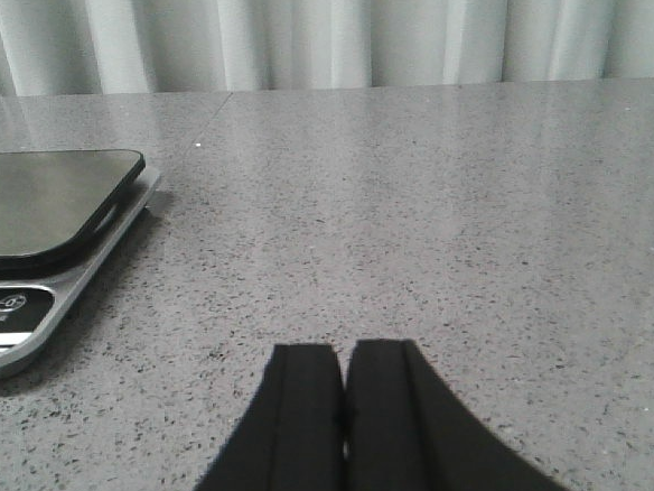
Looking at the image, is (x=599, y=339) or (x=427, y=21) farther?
(x=427, y=21)

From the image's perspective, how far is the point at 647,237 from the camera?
0.325 meters

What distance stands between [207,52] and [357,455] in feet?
2.221

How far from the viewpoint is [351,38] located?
65.4cm

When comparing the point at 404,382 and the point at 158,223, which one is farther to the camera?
the point at 158,223

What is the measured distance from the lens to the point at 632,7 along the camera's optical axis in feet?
2.125

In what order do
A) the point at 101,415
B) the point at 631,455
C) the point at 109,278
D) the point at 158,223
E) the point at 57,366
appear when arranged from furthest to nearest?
1. the point at 158,223
2. the point at 109,278
3. the point at 57,366
4. the point at 101,415
5. the point at 631,455

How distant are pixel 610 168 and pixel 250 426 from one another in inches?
16.34

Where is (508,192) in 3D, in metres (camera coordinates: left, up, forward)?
(-0.128, 0.038, 0.388)

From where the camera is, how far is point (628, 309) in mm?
264

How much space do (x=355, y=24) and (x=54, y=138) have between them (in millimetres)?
353

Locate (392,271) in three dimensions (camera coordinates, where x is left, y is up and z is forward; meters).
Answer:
(-0.036, -0.014, 0.302)

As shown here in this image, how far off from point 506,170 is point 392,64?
1.067ft

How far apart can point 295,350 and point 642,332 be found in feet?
0.687

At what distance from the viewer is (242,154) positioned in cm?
48.0

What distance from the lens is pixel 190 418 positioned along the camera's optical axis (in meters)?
0.216

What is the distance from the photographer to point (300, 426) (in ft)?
0.268

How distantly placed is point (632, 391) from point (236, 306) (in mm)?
177

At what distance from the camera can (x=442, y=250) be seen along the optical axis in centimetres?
32.0

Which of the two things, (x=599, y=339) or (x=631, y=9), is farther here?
(x=631, y=9)

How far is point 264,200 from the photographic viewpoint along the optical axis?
0.392 meters

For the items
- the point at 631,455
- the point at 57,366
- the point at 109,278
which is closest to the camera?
the point at 631,455

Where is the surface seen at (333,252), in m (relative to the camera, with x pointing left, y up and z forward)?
(-0.004, -0.004, 0.322)
